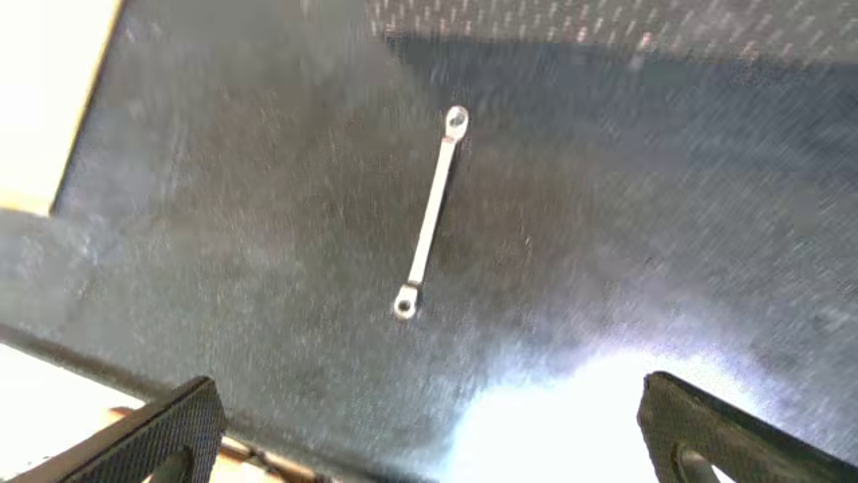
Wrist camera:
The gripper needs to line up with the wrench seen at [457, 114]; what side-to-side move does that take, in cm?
From here, 1.3 cm to the right.

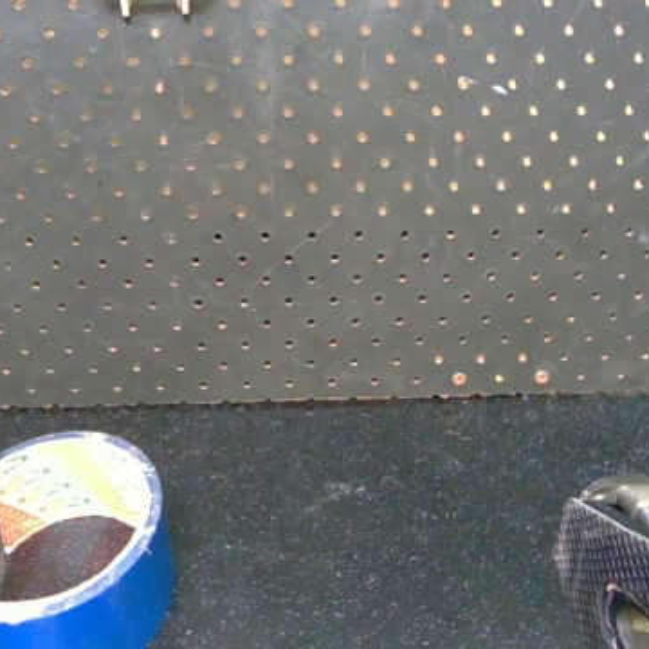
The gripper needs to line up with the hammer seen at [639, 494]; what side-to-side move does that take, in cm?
From here, 16.9 cm to the right.

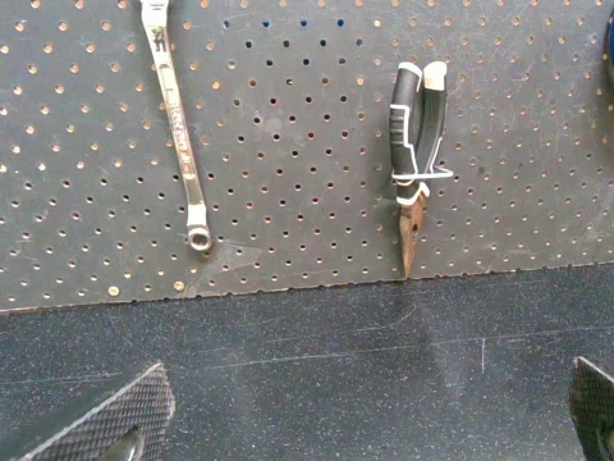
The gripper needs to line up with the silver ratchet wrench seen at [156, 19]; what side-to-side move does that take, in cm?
From here, 14.0 cm to the left.

